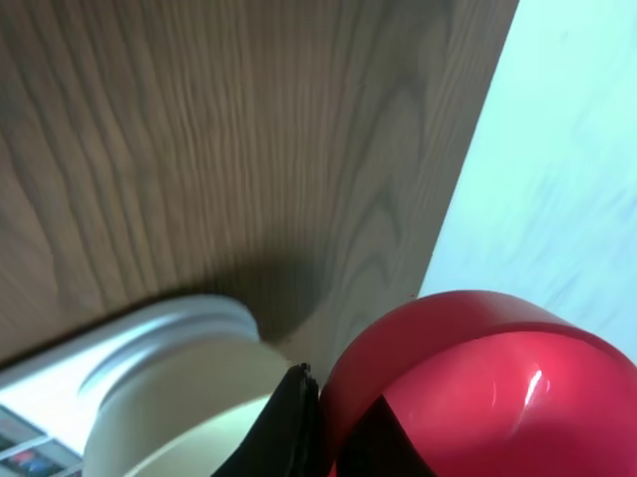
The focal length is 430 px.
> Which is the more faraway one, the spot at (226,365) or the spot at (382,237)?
spot at (382,237)
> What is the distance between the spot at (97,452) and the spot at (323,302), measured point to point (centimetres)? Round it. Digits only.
25
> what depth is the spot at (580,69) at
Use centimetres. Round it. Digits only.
28
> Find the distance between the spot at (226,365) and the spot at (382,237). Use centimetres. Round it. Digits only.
21
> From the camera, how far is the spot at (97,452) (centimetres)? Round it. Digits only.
25
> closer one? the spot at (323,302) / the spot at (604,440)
spot at (604,440)
